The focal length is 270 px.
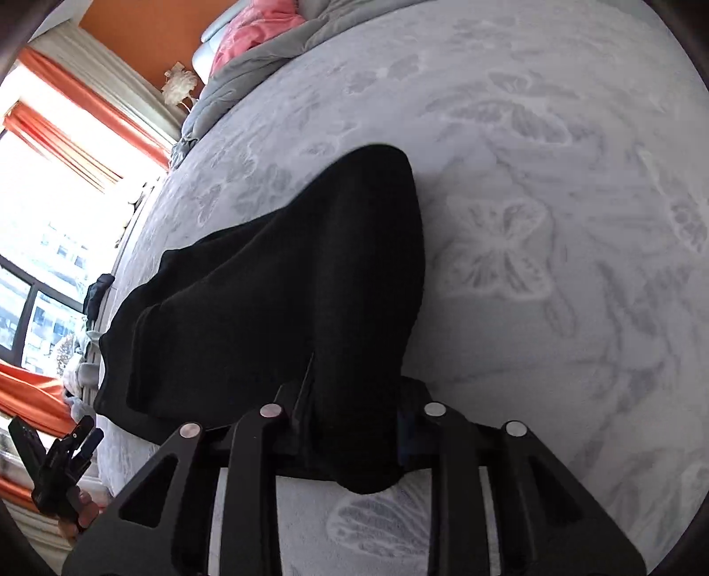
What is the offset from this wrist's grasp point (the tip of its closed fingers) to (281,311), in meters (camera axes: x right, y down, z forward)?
(-0.044, -0.022, 0.033)

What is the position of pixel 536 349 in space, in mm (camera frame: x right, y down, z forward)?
(81, 27, 98)

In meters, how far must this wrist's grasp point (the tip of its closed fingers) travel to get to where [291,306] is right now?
0.06

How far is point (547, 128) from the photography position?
132mm

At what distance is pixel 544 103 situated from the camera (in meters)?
0.14

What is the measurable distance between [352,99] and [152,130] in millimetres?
1891

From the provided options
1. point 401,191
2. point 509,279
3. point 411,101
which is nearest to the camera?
point 509,279

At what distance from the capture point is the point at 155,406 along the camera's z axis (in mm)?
191

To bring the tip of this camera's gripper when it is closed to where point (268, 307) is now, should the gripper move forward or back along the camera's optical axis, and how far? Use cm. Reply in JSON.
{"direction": "forward", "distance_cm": 3.6}

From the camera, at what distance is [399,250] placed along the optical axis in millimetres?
122

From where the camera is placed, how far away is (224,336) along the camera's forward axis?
0.17 meters

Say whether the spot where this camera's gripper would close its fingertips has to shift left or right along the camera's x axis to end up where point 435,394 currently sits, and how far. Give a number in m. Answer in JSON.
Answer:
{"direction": "right", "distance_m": 0.037}

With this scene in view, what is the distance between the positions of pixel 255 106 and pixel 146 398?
65.0cm

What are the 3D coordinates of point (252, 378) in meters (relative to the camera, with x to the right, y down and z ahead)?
(-0.063, 0.058, 0.158)

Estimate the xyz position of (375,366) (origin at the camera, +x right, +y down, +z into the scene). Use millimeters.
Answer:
(9, 29, 99)

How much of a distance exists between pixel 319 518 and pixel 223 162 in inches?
20.56

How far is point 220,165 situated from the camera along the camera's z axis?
0.42 metres

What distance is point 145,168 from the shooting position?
1397 mm

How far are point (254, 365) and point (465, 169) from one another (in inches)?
7.28

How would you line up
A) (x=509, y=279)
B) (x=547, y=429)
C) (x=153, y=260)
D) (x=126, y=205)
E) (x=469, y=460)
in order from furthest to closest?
(x=126, y=205) → (x=153, y=260) → (x=509, y=279) → (x=547, y=429) → (x=469, y=460)

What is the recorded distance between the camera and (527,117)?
144mm

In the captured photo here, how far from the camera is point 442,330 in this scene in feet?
0.41

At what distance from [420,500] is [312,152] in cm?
30.0

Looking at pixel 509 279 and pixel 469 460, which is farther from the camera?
pixel 509 279

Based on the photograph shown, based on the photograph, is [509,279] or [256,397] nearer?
[509,279]

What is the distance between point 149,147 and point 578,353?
2096 mm

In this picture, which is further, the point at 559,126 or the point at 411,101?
the point at 411,101
